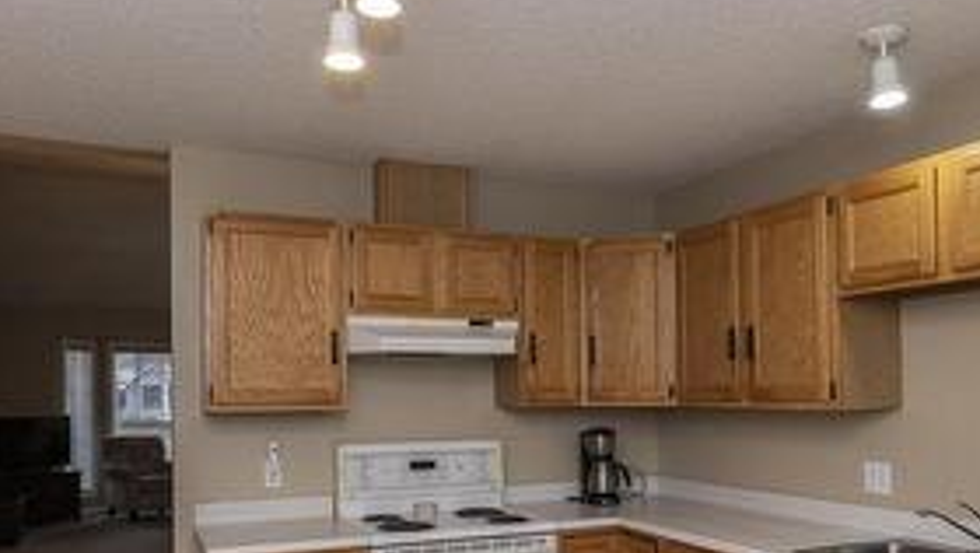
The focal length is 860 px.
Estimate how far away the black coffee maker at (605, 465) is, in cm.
425.0
